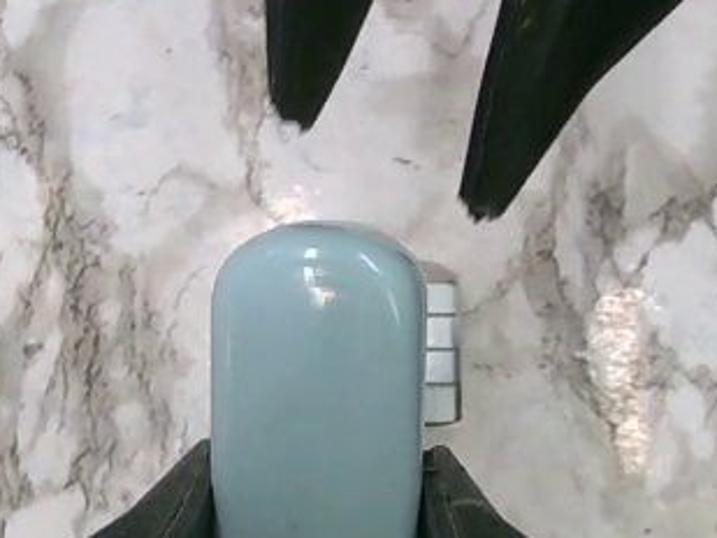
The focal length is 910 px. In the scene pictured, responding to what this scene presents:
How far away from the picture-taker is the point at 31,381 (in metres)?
0.330

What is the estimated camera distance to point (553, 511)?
1.002 ft

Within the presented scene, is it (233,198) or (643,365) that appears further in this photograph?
(233,198)

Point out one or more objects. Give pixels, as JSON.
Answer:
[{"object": "staples", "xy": [437, 367]}]

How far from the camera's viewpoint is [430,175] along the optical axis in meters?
0.354

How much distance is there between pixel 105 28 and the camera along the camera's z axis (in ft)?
1.262

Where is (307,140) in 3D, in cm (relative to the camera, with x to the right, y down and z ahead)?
(-2.0, -5.0, 36.2)

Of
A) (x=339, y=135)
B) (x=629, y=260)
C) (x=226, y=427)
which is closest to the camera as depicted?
(x=226, y=427)

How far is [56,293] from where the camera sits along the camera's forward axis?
1.123ft

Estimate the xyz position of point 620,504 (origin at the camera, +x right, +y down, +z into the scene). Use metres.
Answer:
(0.090, 0.081, 0.305)

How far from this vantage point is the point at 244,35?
38.1 centimetres

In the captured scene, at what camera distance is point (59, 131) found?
1.207 ft

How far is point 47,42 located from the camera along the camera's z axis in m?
0.384

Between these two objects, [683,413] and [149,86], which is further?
[149,86]

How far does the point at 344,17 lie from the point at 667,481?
0.691 ft

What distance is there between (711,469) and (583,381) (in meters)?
0.053

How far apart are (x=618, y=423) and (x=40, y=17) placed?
284mm
